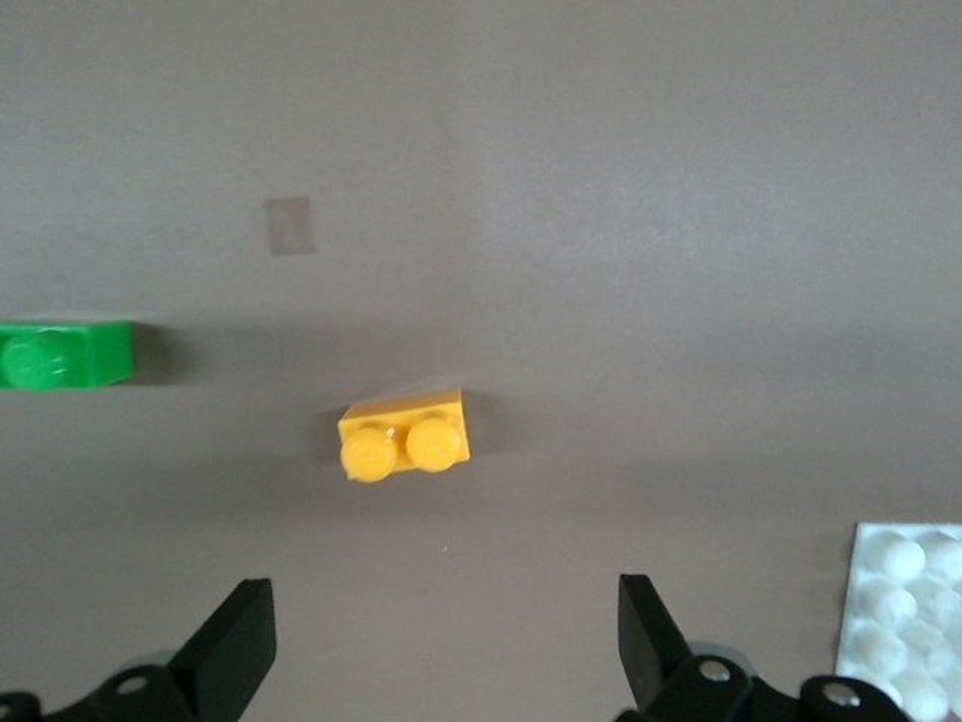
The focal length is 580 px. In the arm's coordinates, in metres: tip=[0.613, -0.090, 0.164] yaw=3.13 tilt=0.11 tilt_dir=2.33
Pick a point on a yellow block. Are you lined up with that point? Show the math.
Yellow block: pixel (415, 432)
Where the gripper would land: (445, 455)
Offset right in the picture ≈ -0.014 m
Offset up in the picture ≈ 0.012 m
Picture right, in the arm's axes = (cos(yaw), sin(yaw)) = (cos(3.13), sin(3.13)) = (-1.000, 0.012)
Picture up, in the arm's axes = (-sin(yaw), cos(yaw)) = (-0.012, -1.000)
Move = offset right × picture right + offset up × picture up = -0.014 × (-1.000, 0.012) + 0.012 × (-0.012, -1.000) = (0.014, -0.012) m
Target = tip + move = (0.613, -0.090) + (0.014, -0.012) = (0.627, -0.102) m
Length of the move = √(0.014² + (-0.012)²) = 0.018 m
Lined up (within 0.02 m)? 0.018 < 0.02, so yes
